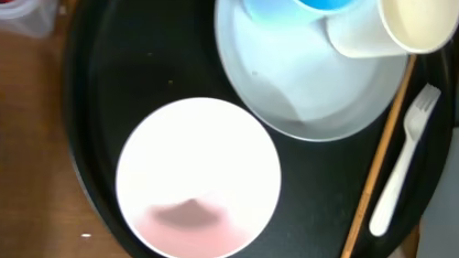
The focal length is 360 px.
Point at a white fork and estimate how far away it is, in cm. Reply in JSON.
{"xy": [419, 111], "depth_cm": 36.7}
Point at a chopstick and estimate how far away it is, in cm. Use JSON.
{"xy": [395, 110], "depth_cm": 35.8}
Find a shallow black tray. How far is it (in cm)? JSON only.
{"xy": [143, 61], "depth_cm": 27.8}
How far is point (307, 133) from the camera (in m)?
0.318
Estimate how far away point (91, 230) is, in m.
0.284
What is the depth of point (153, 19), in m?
0.277
